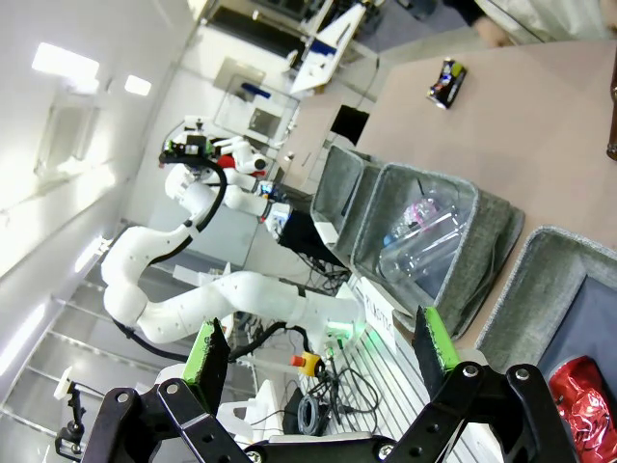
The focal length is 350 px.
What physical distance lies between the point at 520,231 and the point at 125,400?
506 millimetres

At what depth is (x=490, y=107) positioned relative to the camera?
56.6 cm

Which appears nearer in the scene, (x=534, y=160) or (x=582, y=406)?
(x=582, y=406)

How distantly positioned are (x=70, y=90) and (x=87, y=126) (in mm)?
608

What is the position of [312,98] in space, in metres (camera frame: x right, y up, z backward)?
(0.030, 1.128, -2.698)

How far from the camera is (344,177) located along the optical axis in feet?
3.295

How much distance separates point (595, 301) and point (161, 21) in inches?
194.40

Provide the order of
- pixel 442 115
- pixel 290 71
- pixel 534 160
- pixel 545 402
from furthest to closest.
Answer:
pixel 290 71 > pixel 442 115 > pixel 534 160 > pixel 545 402

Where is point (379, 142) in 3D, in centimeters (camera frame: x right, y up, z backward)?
(20.2, 27.6, -97.4)

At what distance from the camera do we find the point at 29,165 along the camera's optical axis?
2312mm

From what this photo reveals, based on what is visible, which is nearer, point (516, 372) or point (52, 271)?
point (516, 372)

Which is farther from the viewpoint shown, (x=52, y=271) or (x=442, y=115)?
(x=52, y=271)

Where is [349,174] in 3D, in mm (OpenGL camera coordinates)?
(116, 184, -996)

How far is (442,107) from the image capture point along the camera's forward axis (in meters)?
0.699

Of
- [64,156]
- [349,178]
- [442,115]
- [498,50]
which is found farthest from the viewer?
[64,156]

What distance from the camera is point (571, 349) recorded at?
0.307 meters

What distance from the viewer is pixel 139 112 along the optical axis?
4.240m

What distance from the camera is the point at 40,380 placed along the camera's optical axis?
263.8cm

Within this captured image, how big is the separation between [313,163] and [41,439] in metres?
3.424

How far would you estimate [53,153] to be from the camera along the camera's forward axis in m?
2.641

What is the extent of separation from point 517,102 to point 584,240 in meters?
0.359

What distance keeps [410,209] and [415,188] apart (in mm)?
75

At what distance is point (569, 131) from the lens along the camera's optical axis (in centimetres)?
39.1
